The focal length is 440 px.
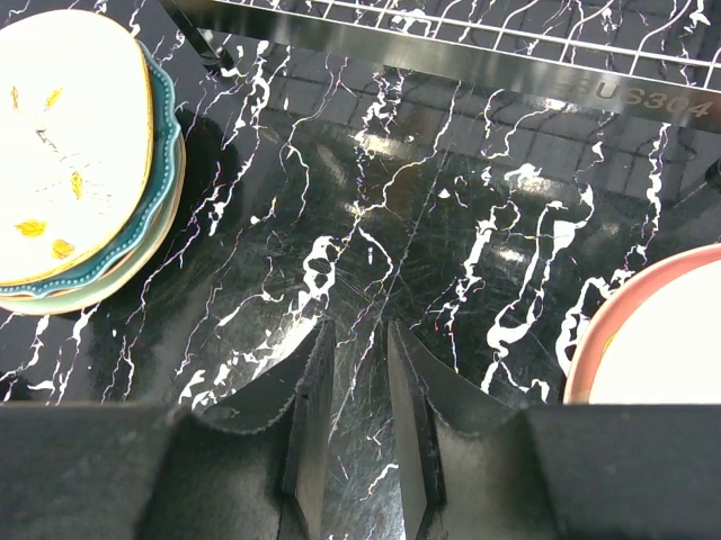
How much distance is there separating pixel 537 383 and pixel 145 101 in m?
0.299

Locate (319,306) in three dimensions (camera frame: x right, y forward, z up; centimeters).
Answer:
(-3.1, 29.7, -2.1)

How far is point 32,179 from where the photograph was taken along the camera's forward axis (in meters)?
0.314

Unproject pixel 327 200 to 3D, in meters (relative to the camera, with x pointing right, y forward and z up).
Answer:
(-0.027, 0.313, 0.053)

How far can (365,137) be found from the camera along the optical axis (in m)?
0.319

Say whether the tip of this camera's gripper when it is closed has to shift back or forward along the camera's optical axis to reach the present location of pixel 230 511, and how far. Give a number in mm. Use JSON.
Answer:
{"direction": "back", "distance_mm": 98}

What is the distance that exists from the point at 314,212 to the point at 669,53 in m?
0.261

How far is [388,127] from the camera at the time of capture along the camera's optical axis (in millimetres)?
317

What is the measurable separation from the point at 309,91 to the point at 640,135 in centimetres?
23.3

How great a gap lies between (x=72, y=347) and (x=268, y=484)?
341mm

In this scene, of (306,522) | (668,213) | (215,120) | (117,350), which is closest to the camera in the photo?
(306,522)

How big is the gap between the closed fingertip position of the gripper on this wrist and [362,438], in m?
0.148

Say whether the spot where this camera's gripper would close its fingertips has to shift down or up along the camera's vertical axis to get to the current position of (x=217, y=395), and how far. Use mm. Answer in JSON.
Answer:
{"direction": "down", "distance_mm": 62}

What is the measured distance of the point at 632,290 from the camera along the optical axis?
0.820ft

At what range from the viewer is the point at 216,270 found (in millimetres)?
318

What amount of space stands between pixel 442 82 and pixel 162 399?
29.9cm

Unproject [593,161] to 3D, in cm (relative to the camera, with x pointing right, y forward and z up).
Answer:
(14.8, 28.4, 7.4)

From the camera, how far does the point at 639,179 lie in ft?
0.905

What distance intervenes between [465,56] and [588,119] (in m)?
0.109

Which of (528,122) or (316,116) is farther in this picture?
(316,116)

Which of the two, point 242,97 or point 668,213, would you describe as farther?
point 242,97

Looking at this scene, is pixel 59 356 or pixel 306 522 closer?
pixel 306 522

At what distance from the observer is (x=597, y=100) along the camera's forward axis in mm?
234

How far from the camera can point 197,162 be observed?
34.1cm

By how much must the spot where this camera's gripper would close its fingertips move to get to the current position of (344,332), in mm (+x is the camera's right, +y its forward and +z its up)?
(-12, 141, -18)

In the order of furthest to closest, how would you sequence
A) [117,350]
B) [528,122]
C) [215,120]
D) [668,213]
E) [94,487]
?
[215,120] → [117,350] → [528,122] → [668,213] → [94,487]

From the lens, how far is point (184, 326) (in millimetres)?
313
